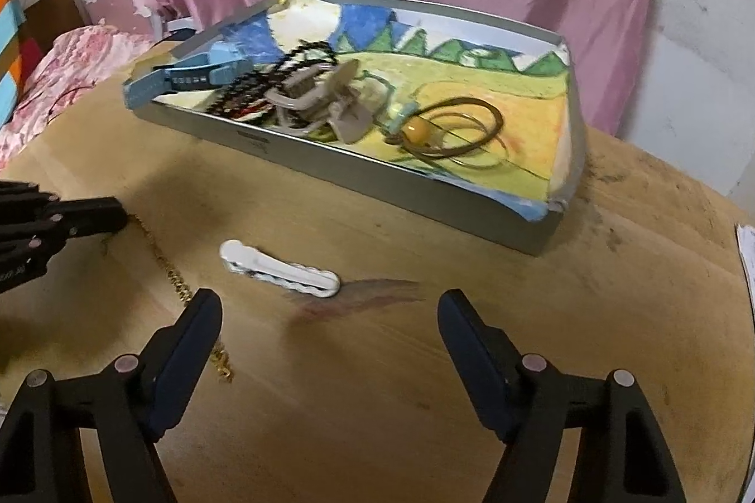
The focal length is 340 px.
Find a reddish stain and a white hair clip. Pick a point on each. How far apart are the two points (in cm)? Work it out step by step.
Reddish stain: pixel (363, 298), depth ≈ 14.9 cm
White hair clip: pixel (279, 273), depth ≈ 15.6 cm
Gap in the image plane ≈ 4.0 cm
Depth gap = 15.6 − 14.9 = 0.7 cm
Straight-line distance = √(gap in the image plane² + depth gap²) = √(4.0² + 0.7²) = 4.1 cm
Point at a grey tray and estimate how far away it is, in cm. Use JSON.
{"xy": [363, 172], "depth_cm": 16.7}
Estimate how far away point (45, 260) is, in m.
0.130
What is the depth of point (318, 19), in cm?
36.6
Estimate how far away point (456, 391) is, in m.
0.116
